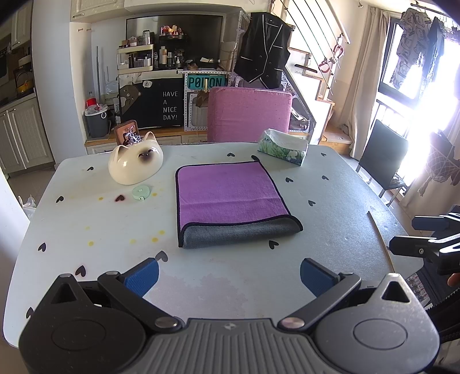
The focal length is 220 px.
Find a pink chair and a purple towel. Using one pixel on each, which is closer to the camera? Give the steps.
Pink chair: pixel (249, 114), depth ≈ 168.1 cm
Purple towel: pixel (230, 196), depth ≈ 58.5 cm
Comparison: 58.5 < 168.1
Closer to the camera: purple towel
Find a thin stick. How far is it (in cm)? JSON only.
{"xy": [382, 242], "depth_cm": 51.6}
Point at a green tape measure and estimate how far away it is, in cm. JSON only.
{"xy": [141, 192], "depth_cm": 54.5}
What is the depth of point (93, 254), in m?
0.405
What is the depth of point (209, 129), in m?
1.725
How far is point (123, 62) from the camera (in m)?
1.385
